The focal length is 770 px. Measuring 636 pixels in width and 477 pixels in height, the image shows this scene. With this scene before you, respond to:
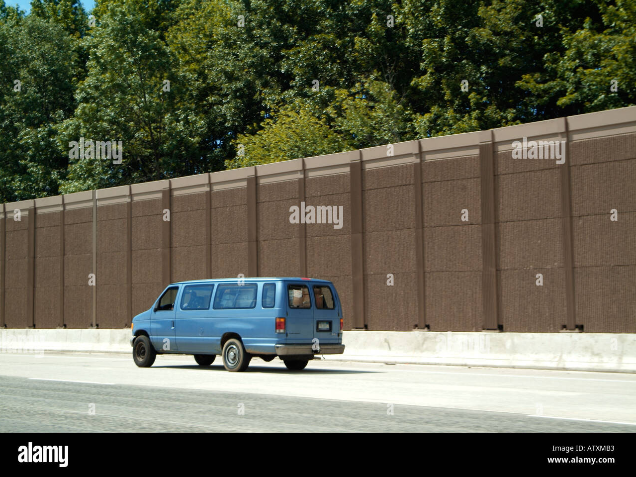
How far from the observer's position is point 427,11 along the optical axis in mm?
38981

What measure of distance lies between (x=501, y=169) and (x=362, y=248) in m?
5.35

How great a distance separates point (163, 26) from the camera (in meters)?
61.8

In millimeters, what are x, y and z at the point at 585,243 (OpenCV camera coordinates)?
(6694, 137, 19343)

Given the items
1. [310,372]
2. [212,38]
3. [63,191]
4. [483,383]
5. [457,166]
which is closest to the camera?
[483,383]

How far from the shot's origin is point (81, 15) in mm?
69078

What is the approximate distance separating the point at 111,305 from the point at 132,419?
2307 centimetres

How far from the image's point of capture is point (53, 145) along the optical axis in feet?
170

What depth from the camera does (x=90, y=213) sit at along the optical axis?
3332 centimetres

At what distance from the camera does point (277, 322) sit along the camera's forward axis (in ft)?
56.2

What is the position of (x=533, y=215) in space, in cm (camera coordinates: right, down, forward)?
(569, -60, 2043)

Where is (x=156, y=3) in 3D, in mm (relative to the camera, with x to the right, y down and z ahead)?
(-12899, -18733, 61627)

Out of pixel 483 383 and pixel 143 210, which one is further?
pixel 143 210

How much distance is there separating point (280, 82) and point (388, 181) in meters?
25.0

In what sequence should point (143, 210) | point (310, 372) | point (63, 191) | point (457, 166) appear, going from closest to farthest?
point (310, 372), point (457, 166), point (143, 210), point (63, 191)

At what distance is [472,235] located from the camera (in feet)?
71.3

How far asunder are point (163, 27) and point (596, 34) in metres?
38.6

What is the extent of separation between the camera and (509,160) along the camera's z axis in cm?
2101

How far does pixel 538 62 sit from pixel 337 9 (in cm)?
1288

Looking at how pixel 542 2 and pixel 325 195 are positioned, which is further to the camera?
pixel 542 2

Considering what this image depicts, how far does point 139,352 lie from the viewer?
19.9m

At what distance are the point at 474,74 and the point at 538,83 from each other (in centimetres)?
298

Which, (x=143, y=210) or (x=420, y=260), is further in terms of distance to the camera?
(x=143, y=210)
